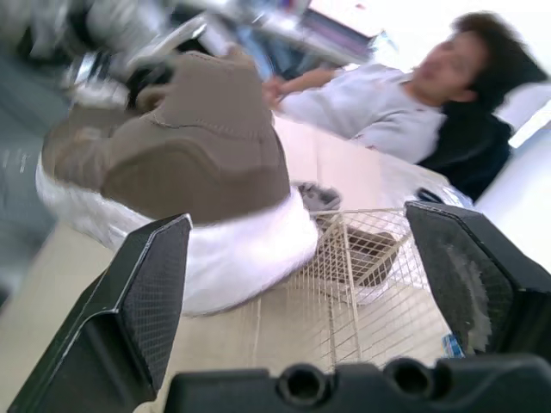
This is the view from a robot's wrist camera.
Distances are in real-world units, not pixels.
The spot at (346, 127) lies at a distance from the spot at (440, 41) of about 13.1 inches.
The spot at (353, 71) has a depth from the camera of 40.6 inches.
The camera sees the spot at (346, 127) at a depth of 37.7 inches.
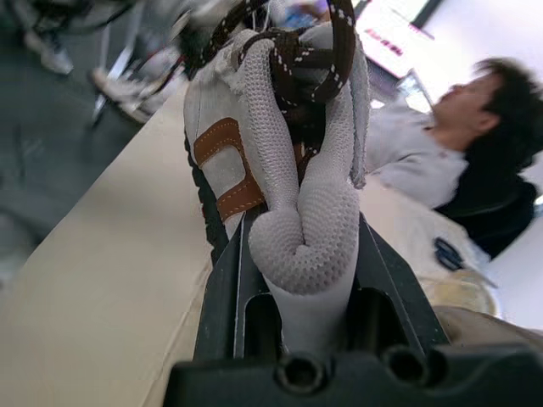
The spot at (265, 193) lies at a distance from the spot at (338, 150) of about 0.7 inches.
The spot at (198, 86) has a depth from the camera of 5.1 inches.
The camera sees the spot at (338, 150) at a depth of 2.9 inches.
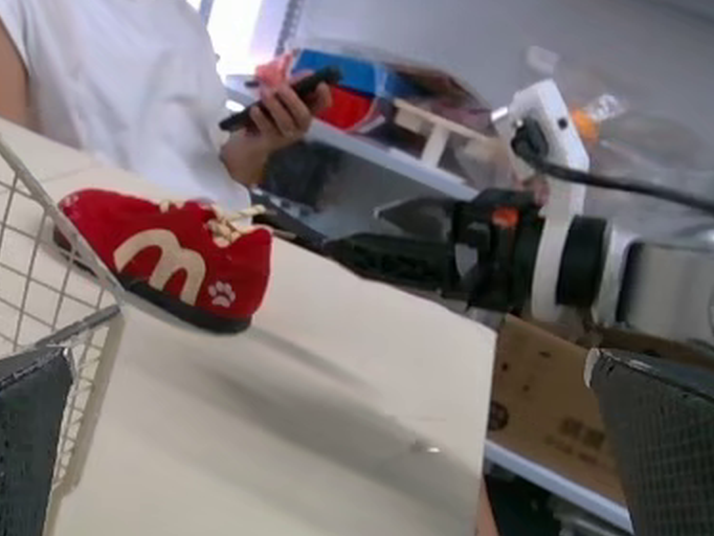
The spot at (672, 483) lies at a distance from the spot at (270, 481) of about 11.3 inches.
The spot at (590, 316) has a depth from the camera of 16.5 inches.
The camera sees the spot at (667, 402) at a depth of 3.5 inches.
